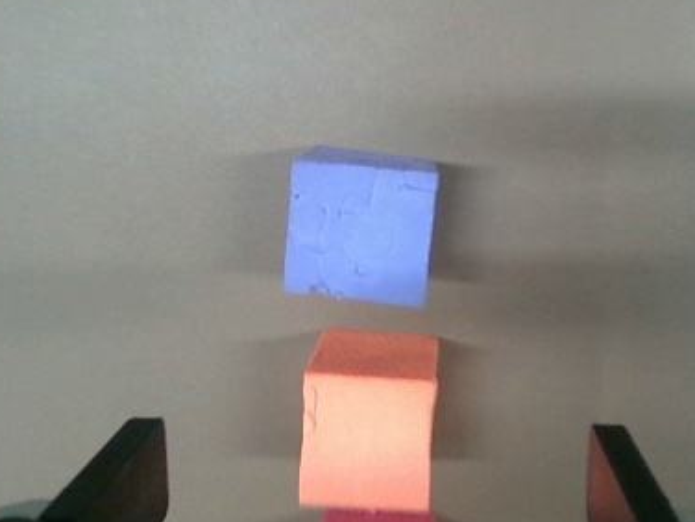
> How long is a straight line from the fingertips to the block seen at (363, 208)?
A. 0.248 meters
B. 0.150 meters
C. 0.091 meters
B
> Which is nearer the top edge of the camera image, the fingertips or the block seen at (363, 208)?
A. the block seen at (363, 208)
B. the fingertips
A
